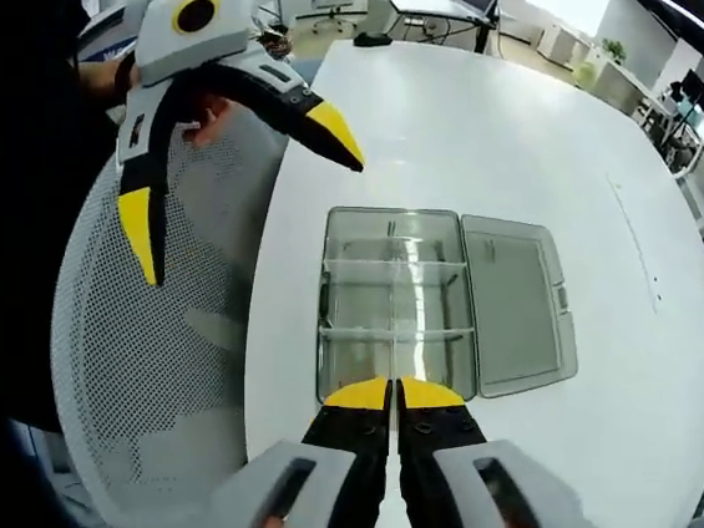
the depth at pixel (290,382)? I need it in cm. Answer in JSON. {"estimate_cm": 21.4}
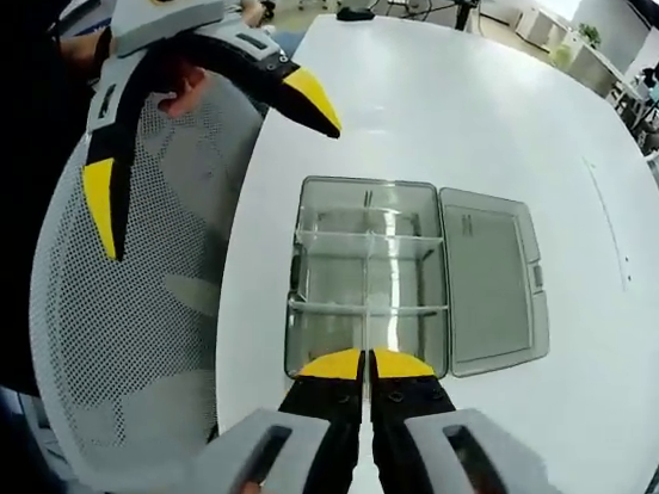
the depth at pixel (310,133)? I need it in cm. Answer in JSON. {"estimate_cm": 29.1}
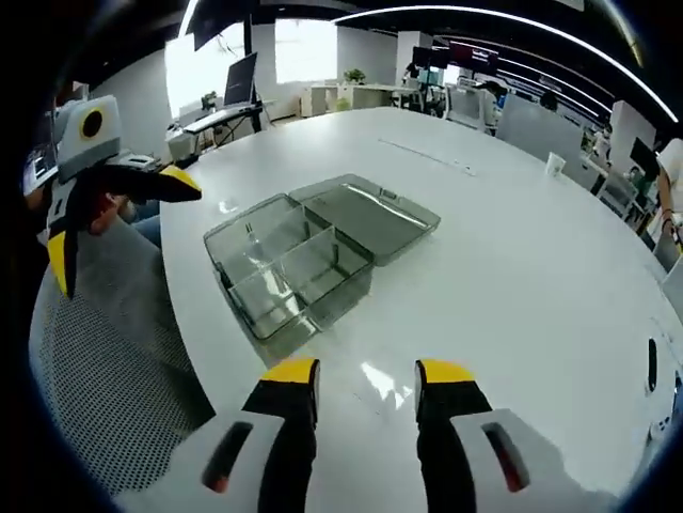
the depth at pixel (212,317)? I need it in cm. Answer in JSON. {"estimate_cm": 19.3}
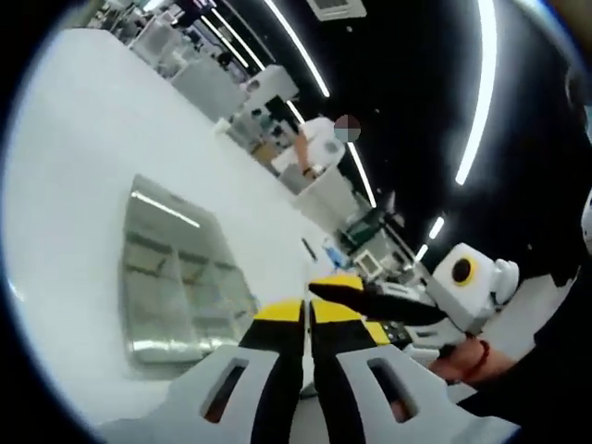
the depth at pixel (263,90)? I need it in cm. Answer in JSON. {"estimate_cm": 410.9}
